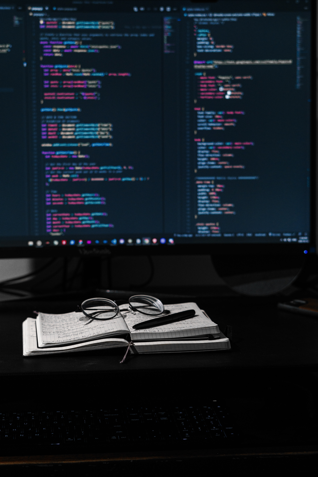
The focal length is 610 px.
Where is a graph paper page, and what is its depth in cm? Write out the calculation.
Position in the image: (172, 328)
Opposite edges: (127, 325), (215, 323)
Size in the image = sqrt((215 - 127)^2 + (325 - 323)^2) = 88 px
True size ≈ 11.8 cm
Depth = focal length * true size / size in the image = 610 * 11.8 / 88 = 81.8 cm
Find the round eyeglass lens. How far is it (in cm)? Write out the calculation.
Position in the image: (99, 308)
Opposite edges: (81, 308), (118, 309)
Size in the image = sqrt((118 - 81)^2 + (309 - 308)^2) = 37 px
True size ≈ 5.4 cm
Depth = focal length * true size / size in the image = 610 * 5.4 / 37 = 89.0 cm
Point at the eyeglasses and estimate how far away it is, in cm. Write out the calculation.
Position in the image: (113, 308)
Opposite edges: (75, 310), (163, 305)
Size in the image = sqrt((163 - 75)^2 + (310 - 305)^2) = 88 px
True size ≈ 13.1 cm
Depth = focal length * true size / size in the image = 610 * 13.1 / 88 = 90.8 cm
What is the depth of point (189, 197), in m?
1.057
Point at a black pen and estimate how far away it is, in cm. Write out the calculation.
Position in the image: (165, 319)
Opposite edges: (133, 327), (195, 312)
Size in the image = sqrt((195 - 133)^2 + (327 - 312)^2) = 64 px
True size ≈ 8.9 cm
Depth = focal length * true size / size in the image = 610 * 8.9 / 64 = 84.8 cm
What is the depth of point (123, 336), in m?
0.803
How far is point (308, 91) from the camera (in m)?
1.048
